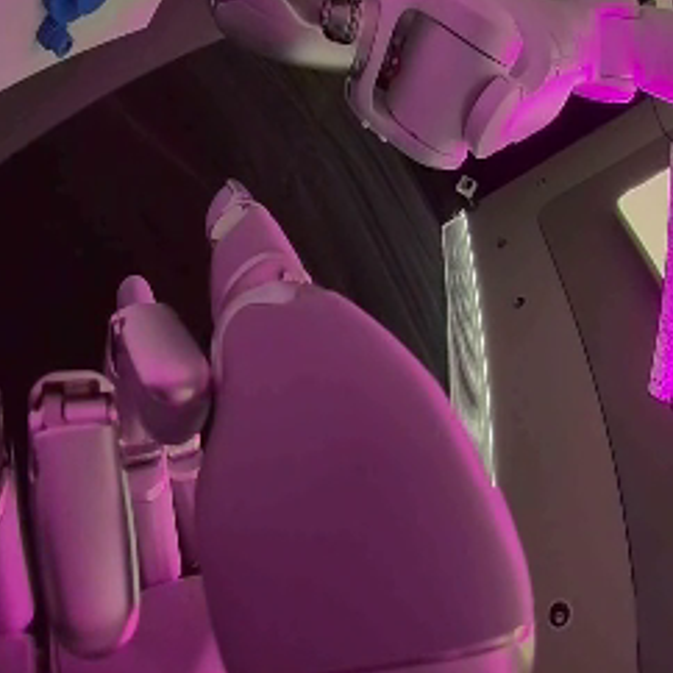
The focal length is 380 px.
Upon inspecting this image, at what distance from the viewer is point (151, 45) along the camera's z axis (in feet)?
1.246

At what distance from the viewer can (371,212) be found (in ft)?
6.018

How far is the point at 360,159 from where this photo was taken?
1.948 m

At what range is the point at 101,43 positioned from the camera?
25.7 centimetres

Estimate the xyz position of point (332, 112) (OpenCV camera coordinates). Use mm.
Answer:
(12, -929, 1848)

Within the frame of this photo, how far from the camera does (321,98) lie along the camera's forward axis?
70.77 inches

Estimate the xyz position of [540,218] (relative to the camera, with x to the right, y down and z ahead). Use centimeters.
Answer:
(144.4, -64.4, 244.5)

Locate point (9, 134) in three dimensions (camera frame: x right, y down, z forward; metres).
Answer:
(-0.281, -0.153, 0.230)

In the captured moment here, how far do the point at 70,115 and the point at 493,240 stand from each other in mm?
2735

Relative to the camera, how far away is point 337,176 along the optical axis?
1631 millimetres

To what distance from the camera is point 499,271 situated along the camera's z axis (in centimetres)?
238.9

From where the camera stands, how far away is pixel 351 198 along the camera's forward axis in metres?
1.685

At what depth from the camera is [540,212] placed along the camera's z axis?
2478mm

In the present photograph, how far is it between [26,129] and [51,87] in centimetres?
4.2
